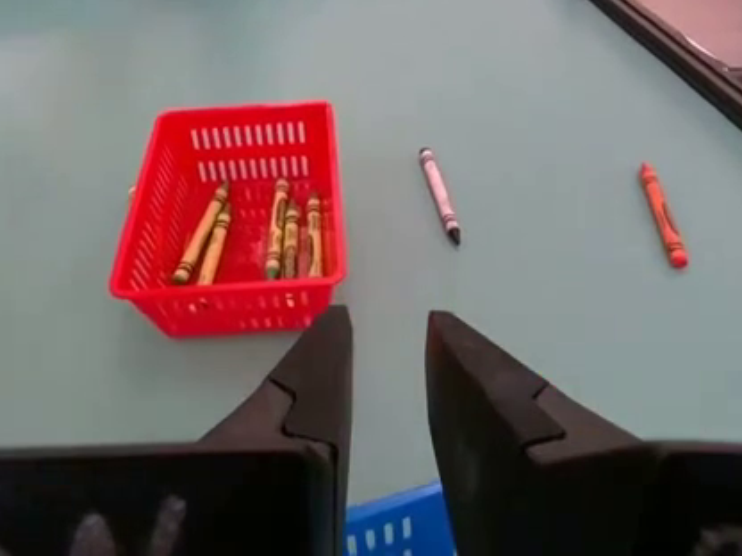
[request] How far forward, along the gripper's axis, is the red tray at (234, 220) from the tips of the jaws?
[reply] roughly 26.6 cm
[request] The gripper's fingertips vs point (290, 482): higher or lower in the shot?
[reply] higher
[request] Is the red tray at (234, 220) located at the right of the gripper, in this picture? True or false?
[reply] false
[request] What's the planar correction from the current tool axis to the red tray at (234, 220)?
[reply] left 7.7 cm / down 6.6 cm
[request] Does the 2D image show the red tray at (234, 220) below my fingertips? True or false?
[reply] false
